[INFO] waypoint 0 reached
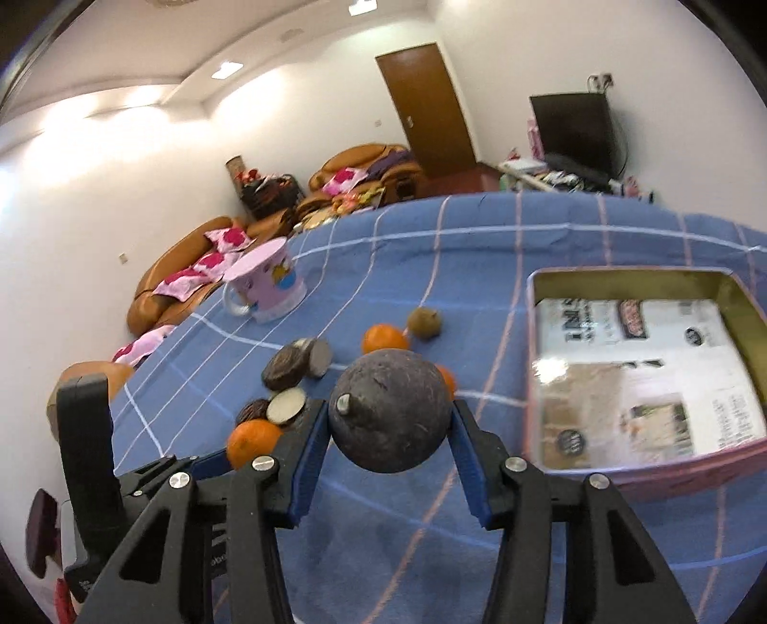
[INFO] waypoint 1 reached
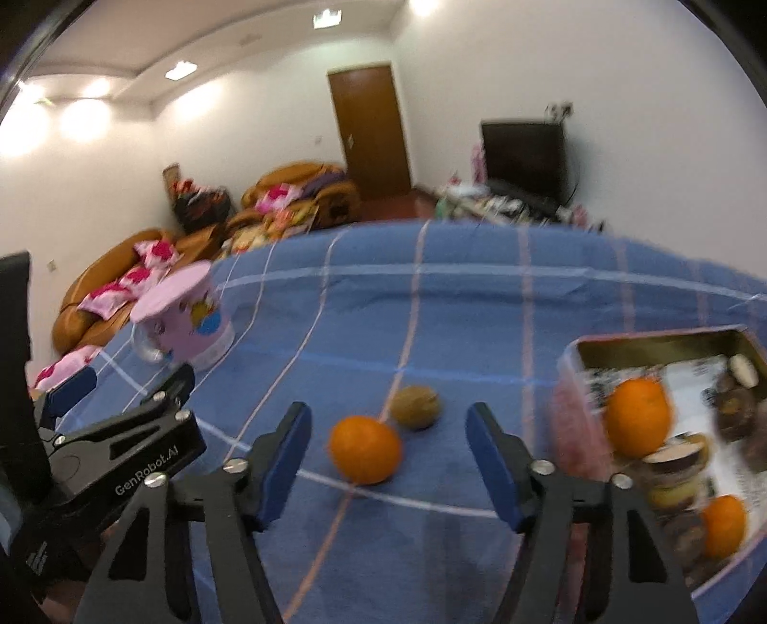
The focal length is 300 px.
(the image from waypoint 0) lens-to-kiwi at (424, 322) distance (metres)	0.237
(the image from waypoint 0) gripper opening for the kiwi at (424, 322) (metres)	0.030
